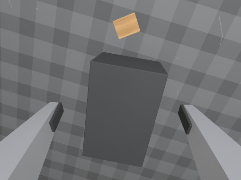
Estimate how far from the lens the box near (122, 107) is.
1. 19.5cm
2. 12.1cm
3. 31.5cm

1

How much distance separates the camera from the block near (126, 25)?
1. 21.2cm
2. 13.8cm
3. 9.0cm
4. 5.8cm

1

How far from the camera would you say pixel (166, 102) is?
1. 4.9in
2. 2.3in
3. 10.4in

3

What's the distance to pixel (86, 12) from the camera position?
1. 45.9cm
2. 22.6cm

2

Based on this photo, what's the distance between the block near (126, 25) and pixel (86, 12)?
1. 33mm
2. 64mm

2

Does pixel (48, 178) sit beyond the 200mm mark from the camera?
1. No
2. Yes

2

